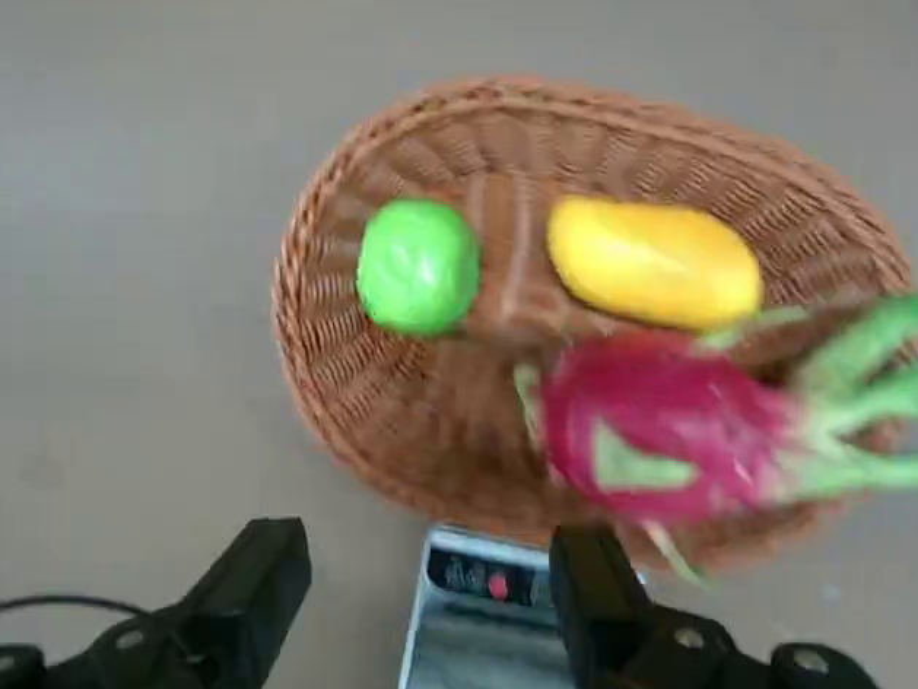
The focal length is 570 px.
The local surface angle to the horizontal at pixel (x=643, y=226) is 29 deg.
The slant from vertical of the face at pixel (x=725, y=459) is 82 deg.
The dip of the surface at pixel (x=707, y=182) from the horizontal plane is 62 deg.
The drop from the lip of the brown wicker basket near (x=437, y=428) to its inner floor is 5.8 cm.
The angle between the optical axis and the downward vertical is 8 deg.
